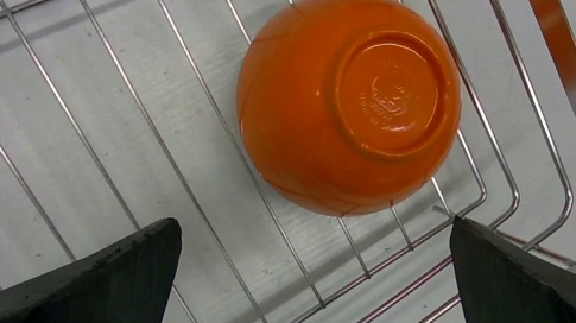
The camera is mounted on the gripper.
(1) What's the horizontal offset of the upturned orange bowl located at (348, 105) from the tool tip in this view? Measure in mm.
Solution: 14 millimeters right
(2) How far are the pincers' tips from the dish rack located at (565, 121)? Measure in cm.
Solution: 25.6 centimeters
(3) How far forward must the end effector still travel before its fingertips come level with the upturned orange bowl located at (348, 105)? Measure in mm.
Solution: 66 millimeters
